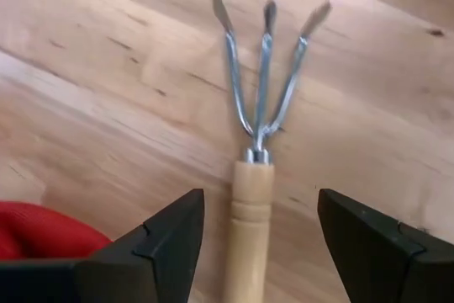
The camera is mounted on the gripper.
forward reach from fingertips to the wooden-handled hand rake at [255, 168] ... 1.3 cm
